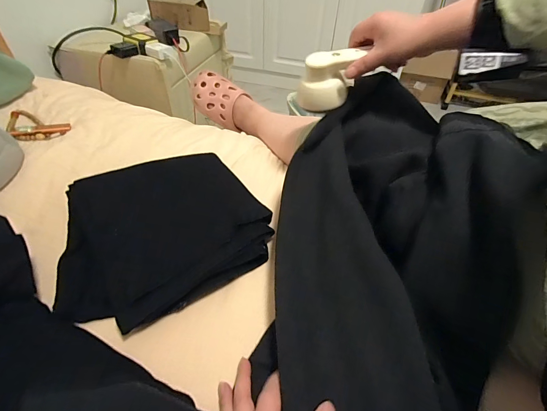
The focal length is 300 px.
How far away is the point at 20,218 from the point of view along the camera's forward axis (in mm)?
495

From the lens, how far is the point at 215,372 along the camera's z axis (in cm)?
34.5

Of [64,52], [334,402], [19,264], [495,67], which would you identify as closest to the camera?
[334,402]

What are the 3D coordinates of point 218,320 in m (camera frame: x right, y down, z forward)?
(-0.072, 0.151, 0.395)

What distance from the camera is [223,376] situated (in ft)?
1.123

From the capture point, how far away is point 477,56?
34.5 cm

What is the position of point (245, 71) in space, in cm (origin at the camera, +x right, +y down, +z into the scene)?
(-18.3, -86.3, 193.4)

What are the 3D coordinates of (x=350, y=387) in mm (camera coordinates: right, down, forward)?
(81, 190, 312)

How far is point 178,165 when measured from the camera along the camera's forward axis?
54.1cm

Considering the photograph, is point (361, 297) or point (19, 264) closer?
point (361, 297)

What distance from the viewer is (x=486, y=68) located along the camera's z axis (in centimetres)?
34.2

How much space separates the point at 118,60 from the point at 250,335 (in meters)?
0.903

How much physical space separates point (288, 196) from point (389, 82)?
25.4 cm

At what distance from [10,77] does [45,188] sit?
0.362 m

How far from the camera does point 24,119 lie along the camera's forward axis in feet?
2.308

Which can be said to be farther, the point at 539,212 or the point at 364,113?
the point at 364,113

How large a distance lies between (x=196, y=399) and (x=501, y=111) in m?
0.679

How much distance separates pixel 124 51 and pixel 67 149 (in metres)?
0.467

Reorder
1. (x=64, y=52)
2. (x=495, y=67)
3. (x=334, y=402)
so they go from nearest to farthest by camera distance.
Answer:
(x=334, y=402) → (x=495, y=67) → (x=64, y=52)

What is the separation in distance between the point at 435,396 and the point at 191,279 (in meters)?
0.303

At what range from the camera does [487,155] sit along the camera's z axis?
1.084 feet

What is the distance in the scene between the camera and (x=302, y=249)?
0.383 m
